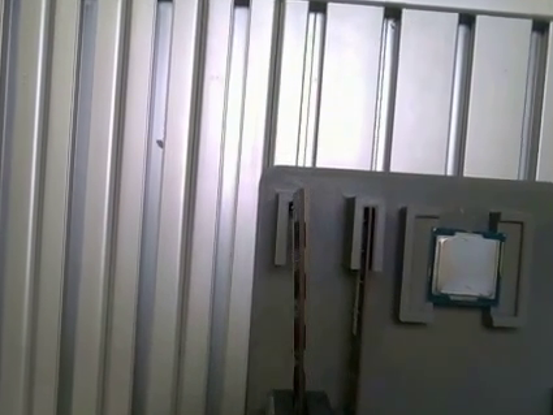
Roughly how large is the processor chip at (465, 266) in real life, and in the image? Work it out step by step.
Actual span ≈ 3.5 cm
Opposite edges: (463, 303), (468, 232)
Span in pixels = √((468 - 463)² + (303 - 232)²) = 71 px
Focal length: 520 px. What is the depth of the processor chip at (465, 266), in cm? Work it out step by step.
Distance from the camera = focal length · actual span / span in pixels = 520 · 3.5 / 71 = 25.6 cm
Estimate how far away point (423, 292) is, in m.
0.255
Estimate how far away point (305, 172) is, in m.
0.261
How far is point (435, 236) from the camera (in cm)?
25.2
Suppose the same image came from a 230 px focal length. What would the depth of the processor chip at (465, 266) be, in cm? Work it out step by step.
Distance from the camera = focal length · actual span / span in pixels = 230 · 3.5 / 71 = 11.3 cm
